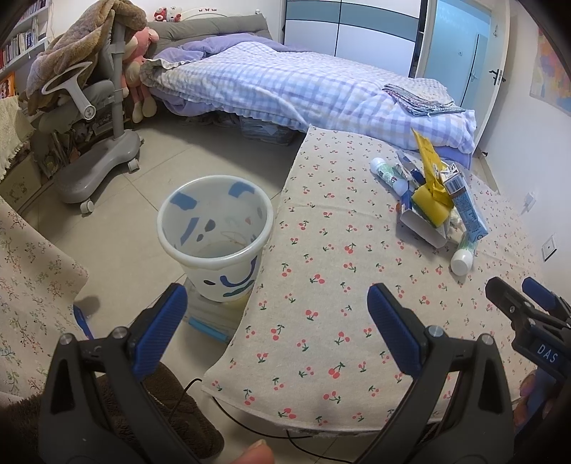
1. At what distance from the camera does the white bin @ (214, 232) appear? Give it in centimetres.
about 47.6 cm
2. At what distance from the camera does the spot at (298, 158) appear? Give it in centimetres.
about 43.6 cm
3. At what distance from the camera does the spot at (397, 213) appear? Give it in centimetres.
about 32.8 cm
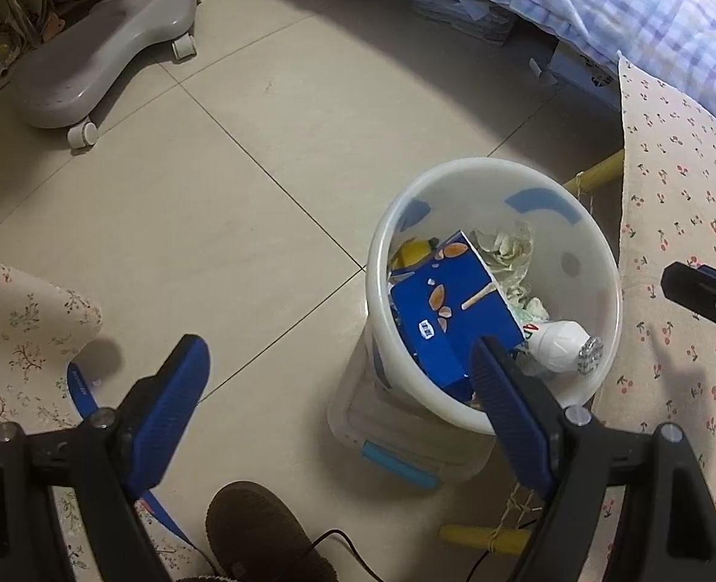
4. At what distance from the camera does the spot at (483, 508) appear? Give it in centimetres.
about 44.7 cm
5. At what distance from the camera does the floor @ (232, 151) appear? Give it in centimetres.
about 60.1 cm
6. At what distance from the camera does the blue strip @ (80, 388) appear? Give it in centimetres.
about 42.6 cm
